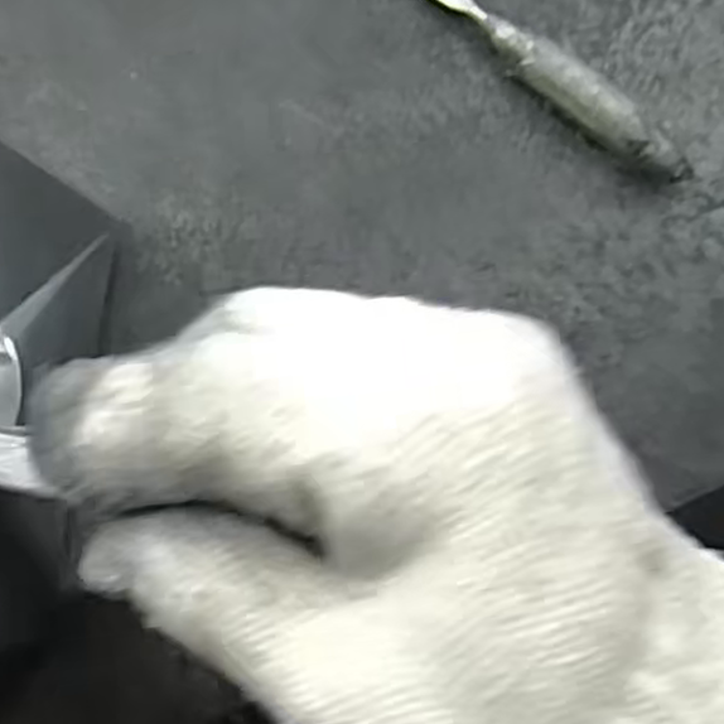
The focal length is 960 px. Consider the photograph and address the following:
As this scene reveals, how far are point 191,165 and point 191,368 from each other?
0.143 m

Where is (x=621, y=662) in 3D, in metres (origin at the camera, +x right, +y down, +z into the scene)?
(0.042, 0.049, 0.168)

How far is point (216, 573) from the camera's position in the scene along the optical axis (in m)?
0.185

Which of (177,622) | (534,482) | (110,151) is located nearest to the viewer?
(534,482)

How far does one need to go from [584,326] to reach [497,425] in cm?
15.3

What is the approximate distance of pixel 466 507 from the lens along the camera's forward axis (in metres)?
0.159

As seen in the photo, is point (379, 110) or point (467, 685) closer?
point (467, 685)

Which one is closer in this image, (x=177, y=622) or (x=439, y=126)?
(x=177, y=622)

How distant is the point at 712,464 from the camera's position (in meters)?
0.304

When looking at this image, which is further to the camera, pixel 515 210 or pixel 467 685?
pixel 515 210

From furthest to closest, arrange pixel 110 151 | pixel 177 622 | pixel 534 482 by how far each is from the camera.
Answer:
pixel 110 151 > pixel 177 622 > pixel 534 482

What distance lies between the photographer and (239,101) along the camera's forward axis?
0.301 metres

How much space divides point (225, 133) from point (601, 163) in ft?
0.391

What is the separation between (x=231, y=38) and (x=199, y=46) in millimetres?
11

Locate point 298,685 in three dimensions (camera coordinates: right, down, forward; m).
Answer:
(-0.012, 0.058, 0.179)

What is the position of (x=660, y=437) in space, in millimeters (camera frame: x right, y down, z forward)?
(89, 22, 302)

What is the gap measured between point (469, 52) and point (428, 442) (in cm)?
19.0

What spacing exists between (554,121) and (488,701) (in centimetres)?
19.9

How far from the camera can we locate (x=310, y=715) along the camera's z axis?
17.9 centimetres

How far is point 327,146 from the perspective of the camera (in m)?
0.302

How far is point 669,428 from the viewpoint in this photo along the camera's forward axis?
303mm

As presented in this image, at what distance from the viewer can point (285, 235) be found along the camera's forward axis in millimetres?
299

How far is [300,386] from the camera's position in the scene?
0.163m
